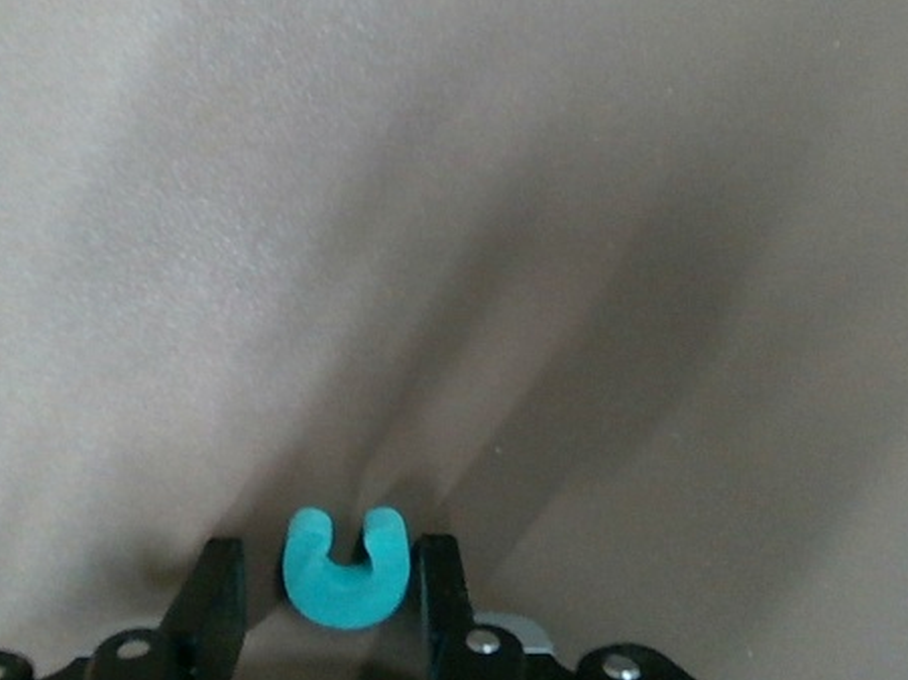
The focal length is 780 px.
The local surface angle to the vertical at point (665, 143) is 90 degrees.
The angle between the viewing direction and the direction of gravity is 14 degrees.
